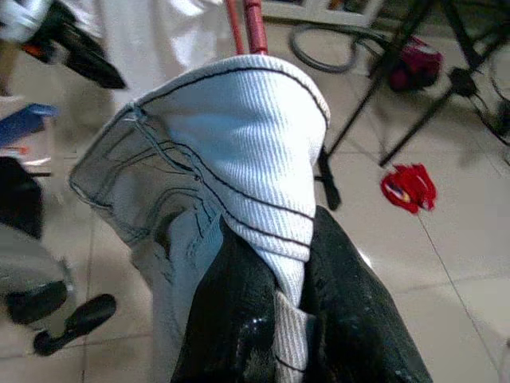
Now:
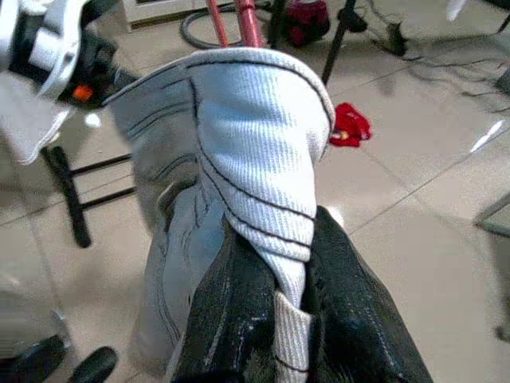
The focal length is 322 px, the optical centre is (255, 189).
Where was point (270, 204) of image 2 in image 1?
moved
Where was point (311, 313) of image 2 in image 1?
on the gripper
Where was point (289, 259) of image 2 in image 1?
moved
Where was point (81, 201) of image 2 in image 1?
hidden
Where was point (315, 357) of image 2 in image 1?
on the gripper
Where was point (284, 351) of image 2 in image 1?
moved
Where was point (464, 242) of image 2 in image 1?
[488, 359]
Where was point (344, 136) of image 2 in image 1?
[405, 198]
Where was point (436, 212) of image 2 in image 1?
[469, 313]
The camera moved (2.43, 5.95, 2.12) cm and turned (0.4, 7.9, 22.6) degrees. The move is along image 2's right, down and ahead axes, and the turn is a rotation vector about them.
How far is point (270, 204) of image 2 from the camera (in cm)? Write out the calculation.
Match in image 1: it moved, so can't triangulate
Depth: about 6.5 cm
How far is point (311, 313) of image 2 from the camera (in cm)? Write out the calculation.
Match in image 1: it moves with the camera, so can't triangulate
Depth: about 6.3 cm
